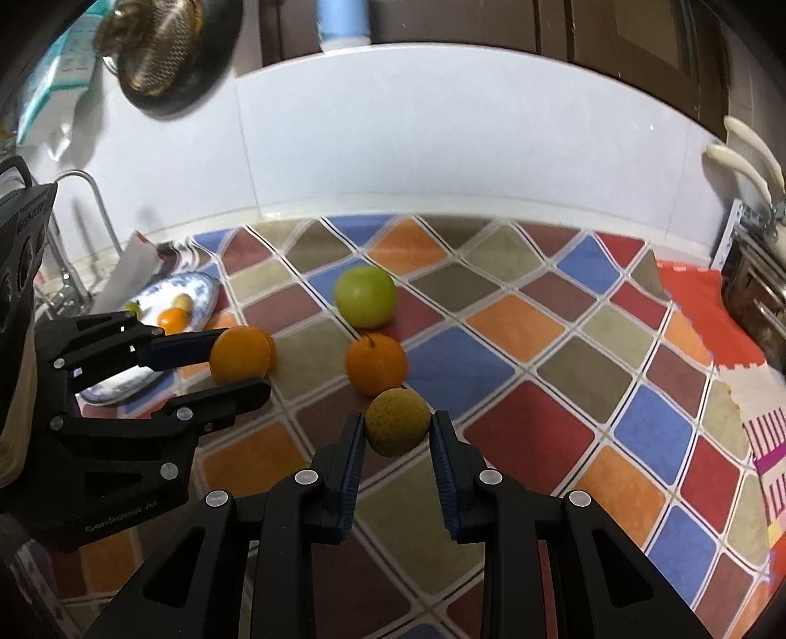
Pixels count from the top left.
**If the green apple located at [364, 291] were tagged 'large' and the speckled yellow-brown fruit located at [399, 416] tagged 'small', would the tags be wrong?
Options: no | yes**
no

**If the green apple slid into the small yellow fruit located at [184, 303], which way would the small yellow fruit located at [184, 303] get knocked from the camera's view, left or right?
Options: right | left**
left

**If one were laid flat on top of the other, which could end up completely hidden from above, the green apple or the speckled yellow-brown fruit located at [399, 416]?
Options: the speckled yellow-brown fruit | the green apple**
the speckled yellow-brown fruit

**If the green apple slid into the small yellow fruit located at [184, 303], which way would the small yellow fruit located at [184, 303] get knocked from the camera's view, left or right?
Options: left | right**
left

